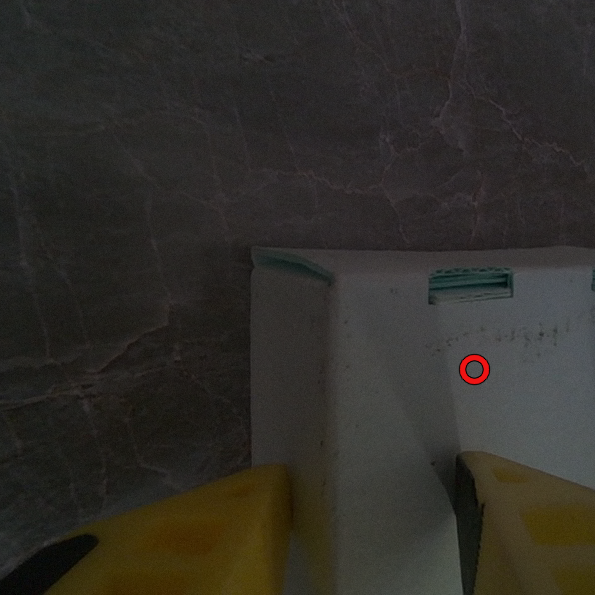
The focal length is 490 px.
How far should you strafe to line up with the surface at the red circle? It comes to 19 mm right.
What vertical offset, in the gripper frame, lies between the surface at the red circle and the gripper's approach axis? Go 20 mm up.
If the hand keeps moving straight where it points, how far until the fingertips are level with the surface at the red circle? Still 7 mm.
